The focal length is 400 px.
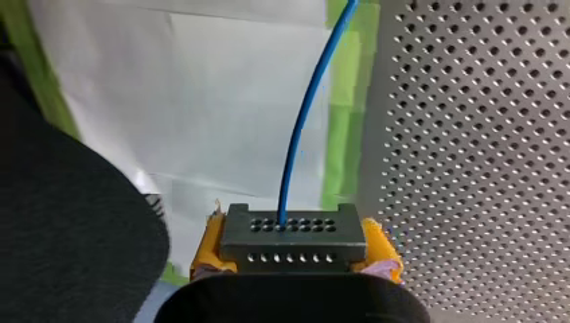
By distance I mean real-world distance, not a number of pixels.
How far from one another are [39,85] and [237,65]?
0.303 metres

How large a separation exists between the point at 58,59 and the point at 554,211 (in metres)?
0.647

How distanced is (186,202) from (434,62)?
42.2 cm

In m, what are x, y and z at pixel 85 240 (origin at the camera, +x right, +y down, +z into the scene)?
(-0.274, 0.092, 0.553)

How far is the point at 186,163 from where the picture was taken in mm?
600

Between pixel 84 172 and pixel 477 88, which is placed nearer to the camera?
pixel 477 88

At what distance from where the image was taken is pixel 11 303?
0.451m

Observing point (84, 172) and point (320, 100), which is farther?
point (84, 172)

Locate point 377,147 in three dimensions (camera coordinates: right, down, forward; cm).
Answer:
(10.8, -3.0, 48.3)

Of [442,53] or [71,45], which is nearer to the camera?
[442,53]

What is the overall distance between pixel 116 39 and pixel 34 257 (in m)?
0.282

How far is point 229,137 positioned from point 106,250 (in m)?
0.241

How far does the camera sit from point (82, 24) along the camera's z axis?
0.499 meters

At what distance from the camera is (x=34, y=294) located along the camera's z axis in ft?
1.566

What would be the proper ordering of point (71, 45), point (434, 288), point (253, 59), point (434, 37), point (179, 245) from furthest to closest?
point (179, 245), point (434, 288), point (71, 45), point (253, 59), point (434, 37)

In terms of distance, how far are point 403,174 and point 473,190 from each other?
0.082m

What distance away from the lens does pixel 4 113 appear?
546 millimetres

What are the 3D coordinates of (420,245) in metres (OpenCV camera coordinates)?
(0.180, 0.098, 0.547)

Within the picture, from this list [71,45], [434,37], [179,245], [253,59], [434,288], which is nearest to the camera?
[434,37]

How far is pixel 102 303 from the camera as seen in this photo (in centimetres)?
56.2

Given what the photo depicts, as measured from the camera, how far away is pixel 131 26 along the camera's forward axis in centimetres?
48.3

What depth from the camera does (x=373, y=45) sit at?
41.9cm

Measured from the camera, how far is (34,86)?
22.62 inches
